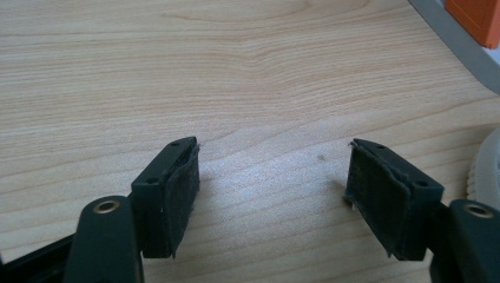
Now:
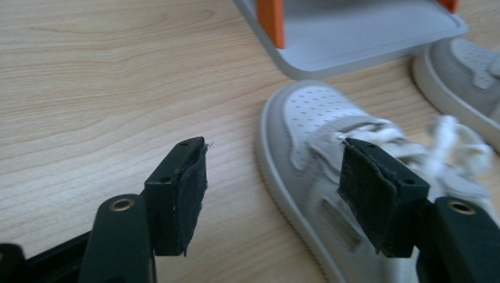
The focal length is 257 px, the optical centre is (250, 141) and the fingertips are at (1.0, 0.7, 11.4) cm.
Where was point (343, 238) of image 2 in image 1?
out of view
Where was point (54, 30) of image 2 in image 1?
[185, 17]
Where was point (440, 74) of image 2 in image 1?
out of view
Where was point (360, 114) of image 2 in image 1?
out of view
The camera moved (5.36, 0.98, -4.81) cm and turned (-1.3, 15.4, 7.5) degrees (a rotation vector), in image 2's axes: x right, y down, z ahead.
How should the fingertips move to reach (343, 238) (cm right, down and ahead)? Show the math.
Match in image 1: out of view, so can't triangulate
Estimated depth ≈ 9.9 cm
Right of the camera = (x - centre x) × depth / focal length = (343 - 250) × 9.9 / 257 = 3.6 cm
Down from the camera = (y - centre y) × depth / focal length = (238 - 141) × 9.9 / 257 = 3.7 cm
Offset = (right, down, depth) - fingertips = (3.6, 3.7, 9.9) - (1.0, 0.7, 11.4) = (2.6, 3.0, -1.5) cm
Between the fingers? no
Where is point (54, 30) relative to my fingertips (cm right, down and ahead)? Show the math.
Match in image 1: (185, 17)
Lens distortion: small
With the camera's turn undone = (185, 17) rotated by (1.3, -15.4, -7.5) degrees = (84, 9)
Shift in x = 84 - 54 = 30 px
Pixels from centre = 84 - 250 = -166 px
Depth = (focal length × move right - pixels from centre × move ahead) / shift = (257 × 5.36 - (-166) × (-4.81)) / 30 = (1377.52 - 798.46) / 30 = 579.06 / 30 = 19.3 cm
Right of the camera ≈ -14.8 cm
Down from the camera ≈ -8.5 cm
Offset = (right, down, depth) - fingertips = (-14.8, -8.5, 19.3) - (1.0, 0.7, 11.4) = (-15.8, -9.2, 7.9) cm
Between the fingers? no
